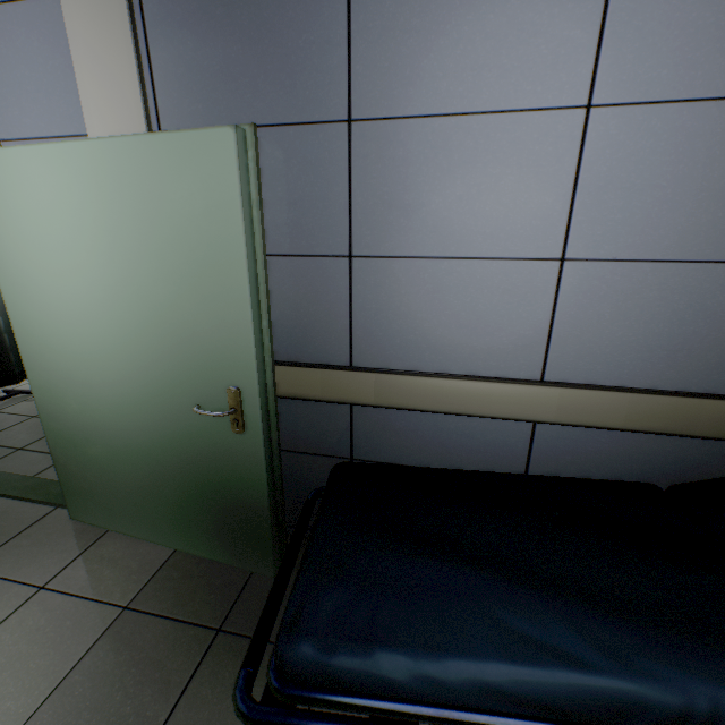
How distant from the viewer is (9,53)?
5.07ft

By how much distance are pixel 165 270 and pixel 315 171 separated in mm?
728

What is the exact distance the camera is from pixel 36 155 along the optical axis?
150cm

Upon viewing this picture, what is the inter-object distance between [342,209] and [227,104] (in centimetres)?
60

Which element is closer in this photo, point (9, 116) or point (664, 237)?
point (664, 237)

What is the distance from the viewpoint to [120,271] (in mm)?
1558

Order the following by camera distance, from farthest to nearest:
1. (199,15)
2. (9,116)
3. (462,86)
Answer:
(9,116) → (199,15) → (462,86)

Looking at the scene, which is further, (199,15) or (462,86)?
(199,15)

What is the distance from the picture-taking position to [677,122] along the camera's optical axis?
1165 mm

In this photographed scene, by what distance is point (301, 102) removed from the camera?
54.0 inches

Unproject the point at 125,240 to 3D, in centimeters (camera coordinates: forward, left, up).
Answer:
(150, 98, 50)

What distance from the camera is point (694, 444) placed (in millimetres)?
1457

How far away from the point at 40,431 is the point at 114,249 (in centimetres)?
288

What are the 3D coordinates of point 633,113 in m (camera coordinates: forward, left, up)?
(1.18, -0.88, 0.81)

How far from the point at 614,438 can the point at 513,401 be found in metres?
0.46

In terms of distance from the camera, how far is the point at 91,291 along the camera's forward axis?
164 centimetres

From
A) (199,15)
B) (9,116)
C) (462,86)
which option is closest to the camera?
(462,86)

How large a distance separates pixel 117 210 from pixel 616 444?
2275mm

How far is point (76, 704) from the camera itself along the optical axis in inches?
54.4

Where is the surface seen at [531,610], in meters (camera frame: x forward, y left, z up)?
(0.90, -0.42, -0.61)

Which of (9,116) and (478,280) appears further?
(9,116)

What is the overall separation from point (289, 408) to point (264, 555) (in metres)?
0.76

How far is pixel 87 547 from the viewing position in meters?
2.09
